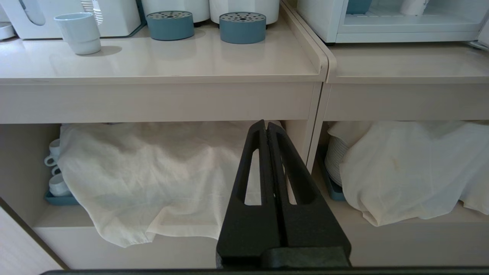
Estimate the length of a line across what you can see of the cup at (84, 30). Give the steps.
Actual size ≈ 7.4 cm
Endpoints: (63, 38), (97, 27)
Size in the image = √((97 - 63)² + (38 - 27)²) = 36 px
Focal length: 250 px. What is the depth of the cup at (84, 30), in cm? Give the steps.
Depth = focal length × actual size / size in the image = 250 × 7.4 / 36 = 51.4 cm
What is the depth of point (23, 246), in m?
0.80
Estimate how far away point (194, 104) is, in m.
0.51
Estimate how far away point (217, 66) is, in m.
0.50
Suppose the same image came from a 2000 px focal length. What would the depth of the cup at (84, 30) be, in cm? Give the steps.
Depth = focal length × actual size / size in the image = 2000 × 7.4 / 36 = 411.1 cm
